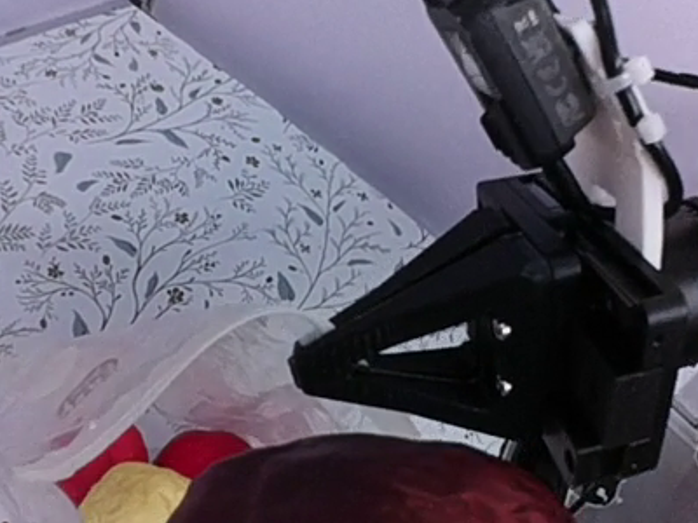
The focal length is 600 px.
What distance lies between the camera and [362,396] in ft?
0.597

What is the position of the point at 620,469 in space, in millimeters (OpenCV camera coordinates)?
(80, 61, 155)

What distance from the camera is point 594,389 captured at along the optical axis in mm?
151

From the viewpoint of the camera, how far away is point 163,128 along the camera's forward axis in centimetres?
61.5

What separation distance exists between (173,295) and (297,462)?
424mm

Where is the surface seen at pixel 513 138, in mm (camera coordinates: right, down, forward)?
(42, -32, 146)

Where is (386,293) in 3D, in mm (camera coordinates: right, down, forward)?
(11, 10, 178)

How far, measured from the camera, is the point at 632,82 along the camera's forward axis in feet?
0.427

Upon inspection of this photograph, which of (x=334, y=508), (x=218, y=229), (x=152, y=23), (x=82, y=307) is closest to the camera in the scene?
(x=334, y=508)

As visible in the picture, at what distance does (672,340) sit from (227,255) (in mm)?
459

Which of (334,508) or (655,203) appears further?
(655,203)

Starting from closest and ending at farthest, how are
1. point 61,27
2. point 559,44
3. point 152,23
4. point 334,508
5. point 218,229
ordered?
point 334,508
point 559,44
point 218,229
point 61,27
point 152,23

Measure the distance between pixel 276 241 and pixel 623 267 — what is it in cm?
46.0

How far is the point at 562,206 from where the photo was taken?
0.183m

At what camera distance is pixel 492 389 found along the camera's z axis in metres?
0.180

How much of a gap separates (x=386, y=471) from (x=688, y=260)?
0.416ft

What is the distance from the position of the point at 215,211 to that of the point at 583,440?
18.72 inches

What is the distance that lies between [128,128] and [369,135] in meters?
0.302

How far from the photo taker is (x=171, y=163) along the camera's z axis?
1.936 ft

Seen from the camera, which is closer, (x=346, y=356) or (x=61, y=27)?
(x=346, y=356)

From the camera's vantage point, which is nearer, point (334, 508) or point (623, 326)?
point (334, 508)

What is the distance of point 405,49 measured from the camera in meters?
0.666

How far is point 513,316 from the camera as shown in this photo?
159mm
